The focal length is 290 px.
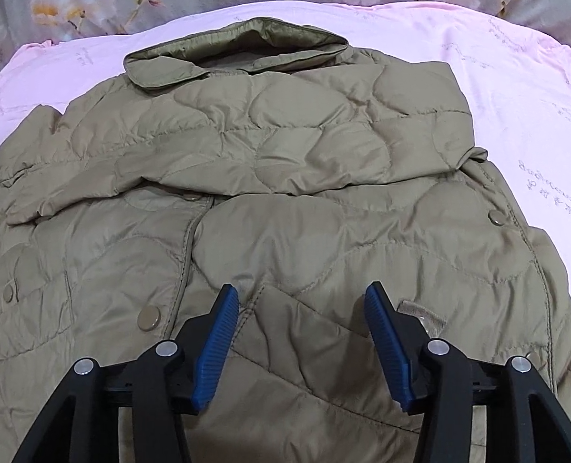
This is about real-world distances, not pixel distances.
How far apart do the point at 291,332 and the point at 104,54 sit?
23.36 inches

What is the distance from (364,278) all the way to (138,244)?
11.8 centimetres

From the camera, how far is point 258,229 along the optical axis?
14.3 centimetres

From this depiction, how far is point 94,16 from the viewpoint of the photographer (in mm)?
422

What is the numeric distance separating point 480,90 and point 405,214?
0.281 meters

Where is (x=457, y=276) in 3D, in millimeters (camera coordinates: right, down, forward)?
(83, 23, 125)

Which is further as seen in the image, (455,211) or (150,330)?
(455,211)

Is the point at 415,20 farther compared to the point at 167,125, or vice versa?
the point at 415,20

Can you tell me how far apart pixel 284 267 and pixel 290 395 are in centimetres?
5.7

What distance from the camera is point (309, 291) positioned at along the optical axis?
4.94 inches

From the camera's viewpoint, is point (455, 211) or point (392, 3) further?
point (392, 3)

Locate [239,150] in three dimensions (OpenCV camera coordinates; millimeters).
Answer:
(-31, -55, 194)

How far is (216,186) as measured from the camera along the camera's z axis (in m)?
0.166

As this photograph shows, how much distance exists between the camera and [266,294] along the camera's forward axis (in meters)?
0.125

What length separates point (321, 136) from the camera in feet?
0.628

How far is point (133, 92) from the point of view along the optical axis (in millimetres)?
283

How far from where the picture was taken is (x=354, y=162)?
17.0 centimetres
